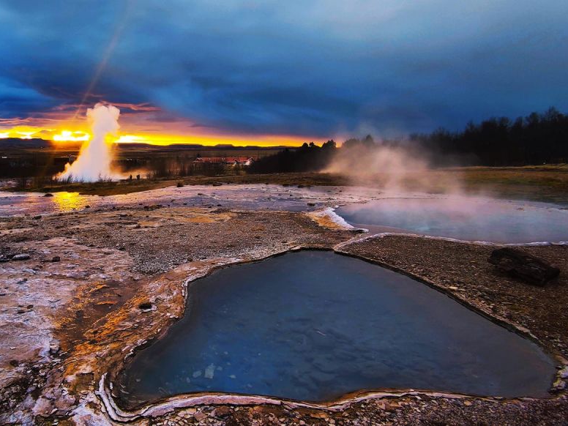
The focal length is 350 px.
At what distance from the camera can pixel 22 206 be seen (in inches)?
780

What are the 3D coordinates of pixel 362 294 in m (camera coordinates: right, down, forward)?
(1.54, 1.60, 6.79)

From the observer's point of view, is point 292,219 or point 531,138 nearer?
point 292,219

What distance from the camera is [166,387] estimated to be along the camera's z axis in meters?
4.18

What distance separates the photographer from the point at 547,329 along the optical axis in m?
5.28

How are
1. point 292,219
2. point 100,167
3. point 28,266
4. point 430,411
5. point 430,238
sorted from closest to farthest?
1. point 430,411
2. point 28,266
3. point 430,238
4. point 292,219
5. point 100,167

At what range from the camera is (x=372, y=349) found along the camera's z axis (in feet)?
16.4

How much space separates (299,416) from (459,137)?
77.8 m

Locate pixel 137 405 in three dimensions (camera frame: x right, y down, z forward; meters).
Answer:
(-1.57, 2.08, 3.78)

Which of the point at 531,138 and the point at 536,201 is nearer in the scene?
the point at 536,201

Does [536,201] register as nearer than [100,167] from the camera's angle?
Yes

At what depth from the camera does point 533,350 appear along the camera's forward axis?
4903 millimetres

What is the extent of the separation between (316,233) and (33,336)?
814 centimetres

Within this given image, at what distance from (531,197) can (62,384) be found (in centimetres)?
2455

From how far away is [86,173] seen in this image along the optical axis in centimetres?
4362

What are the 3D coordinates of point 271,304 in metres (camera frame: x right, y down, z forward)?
(-0.22, 1.68, 6.36)

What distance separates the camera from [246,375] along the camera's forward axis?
4.41 metres

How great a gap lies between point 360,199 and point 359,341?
54.0ft

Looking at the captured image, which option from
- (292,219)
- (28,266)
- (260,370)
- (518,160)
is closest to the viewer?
(260,370)

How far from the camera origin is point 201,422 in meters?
3.49

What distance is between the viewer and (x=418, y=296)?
21.8 ft

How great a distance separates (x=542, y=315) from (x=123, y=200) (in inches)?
836

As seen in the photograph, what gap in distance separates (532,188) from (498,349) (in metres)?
24.4
